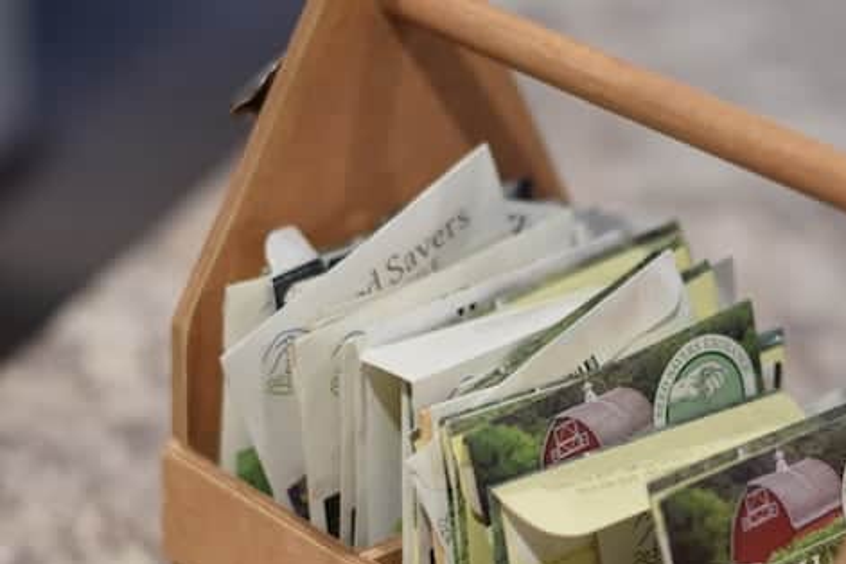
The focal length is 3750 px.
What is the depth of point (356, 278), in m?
1.04
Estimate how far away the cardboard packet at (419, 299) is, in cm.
102.3
